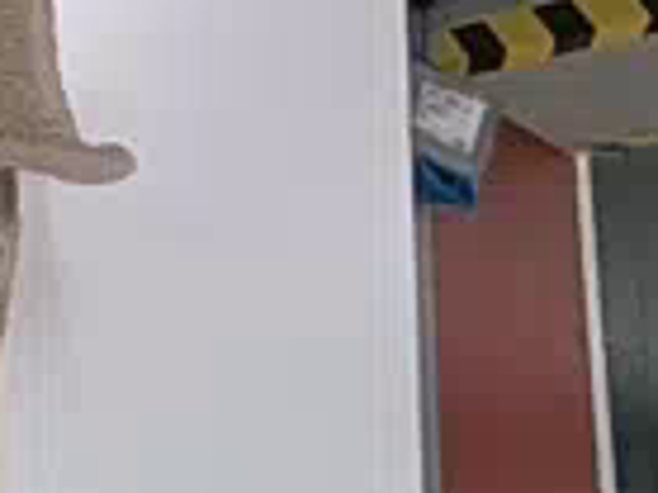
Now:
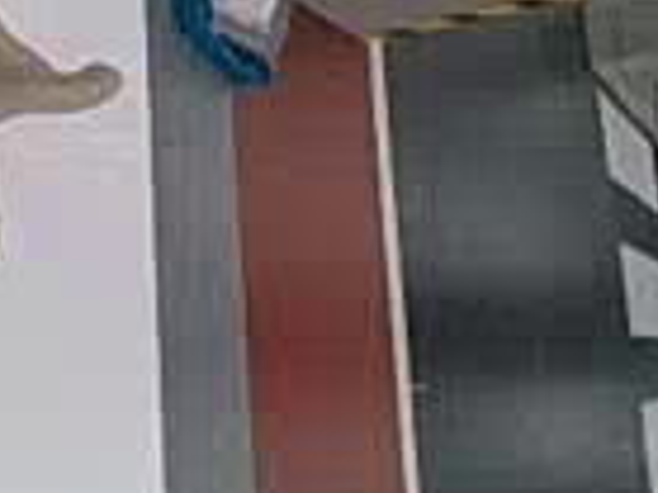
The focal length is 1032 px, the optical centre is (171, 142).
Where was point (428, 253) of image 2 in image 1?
[638, 385]
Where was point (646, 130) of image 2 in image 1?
out of view
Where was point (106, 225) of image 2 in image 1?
out of view
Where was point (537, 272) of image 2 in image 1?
out of view
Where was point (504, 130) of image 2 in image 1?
out of view
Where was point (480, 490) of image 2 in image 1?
out of view
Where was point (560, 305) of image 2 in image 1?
out of view
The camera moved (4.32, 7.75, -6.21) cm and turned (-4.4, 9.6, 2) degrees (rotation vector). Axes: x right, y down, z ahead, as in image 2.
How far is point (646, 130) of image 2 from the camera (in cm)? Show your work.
In image 1: out of view, so can't triangulate
Depth: about 797.1 cm
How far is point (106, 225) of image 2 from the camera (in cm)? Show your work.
In image 1: out of view, so can't triangulate
Depth: about 47.2 cm
